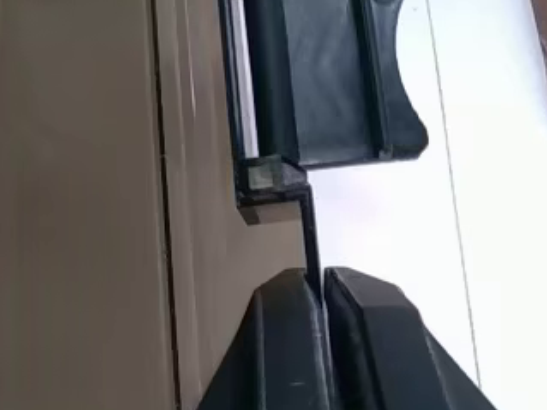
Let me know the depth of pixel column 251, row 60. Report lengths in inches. The depth is 4.4 inches.
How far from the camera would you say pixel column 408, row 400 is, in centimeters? About 6.5 centimeters from the camera.
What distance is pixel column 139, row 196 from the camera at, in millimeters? That's 125 millimeters.
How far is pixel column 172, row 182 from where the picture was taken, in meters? It's 0.127 meters away.
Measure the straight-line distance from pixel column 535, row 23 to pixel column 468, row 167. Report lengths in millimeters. That's roughly 163 millimeters.
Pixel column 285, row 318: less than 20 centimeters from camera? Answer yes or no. yes
